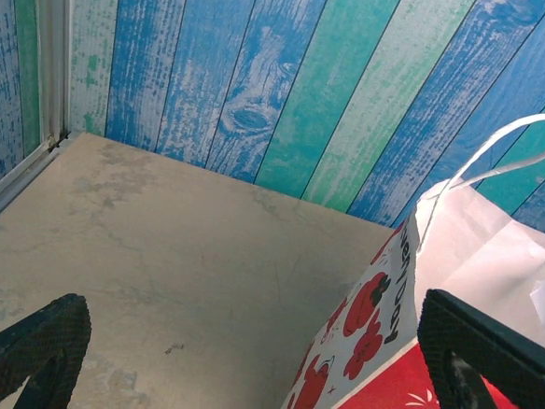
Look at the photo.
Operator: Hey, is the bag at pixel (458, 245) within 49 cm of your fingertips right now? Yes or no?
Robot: yes
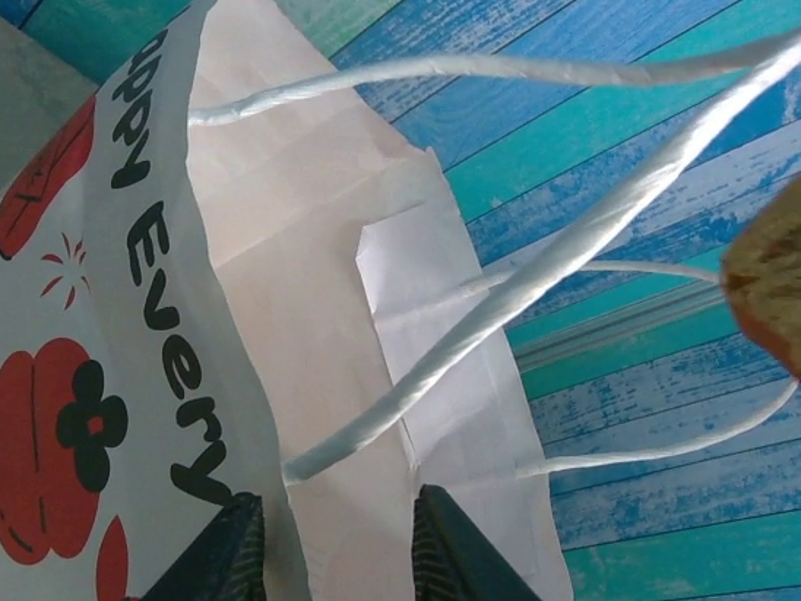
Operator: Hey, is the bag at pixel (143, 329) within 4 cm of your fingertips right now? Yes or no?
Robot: no
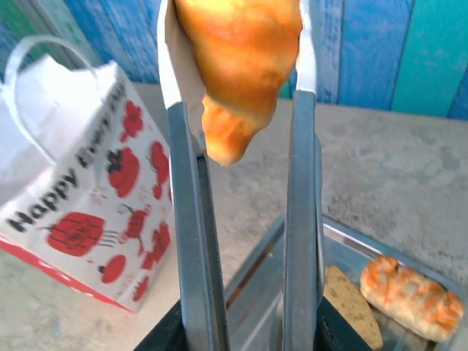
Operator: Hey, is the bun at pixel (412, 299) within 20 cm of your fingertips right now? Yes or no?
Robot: no
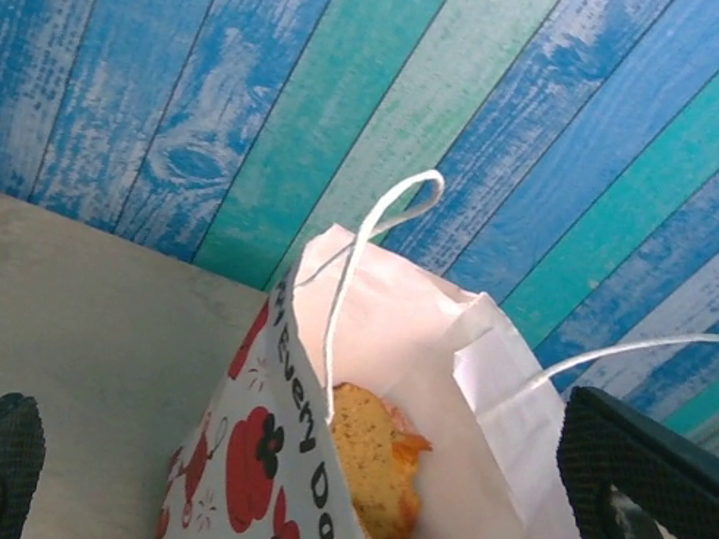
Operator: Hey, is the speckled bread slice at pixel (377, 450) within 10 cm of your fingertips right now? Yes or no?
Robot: no
